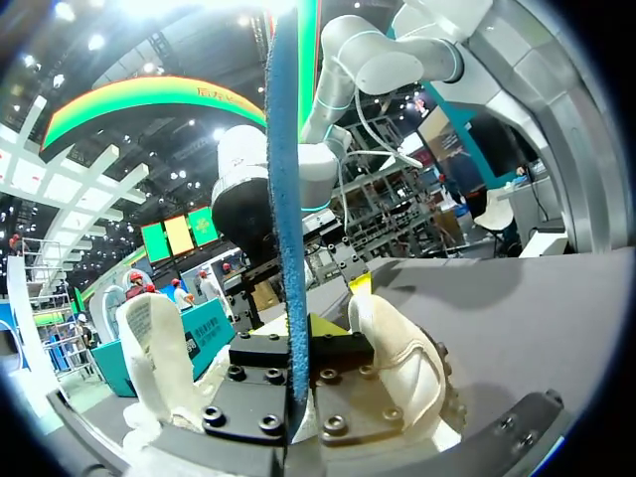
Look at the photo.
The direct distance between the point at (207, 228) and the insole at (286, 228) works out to 7.66 metres.
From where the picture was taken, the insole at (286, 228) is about 0.06 metres away.
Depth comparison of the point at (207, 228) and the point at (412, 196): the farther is the point at (207, 228).
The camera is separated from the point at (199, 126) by 4.39 metres.
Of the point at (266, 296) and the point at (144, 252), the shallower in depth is the point at (266, 296).
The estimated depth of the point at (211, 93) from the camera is 3.55 metres.
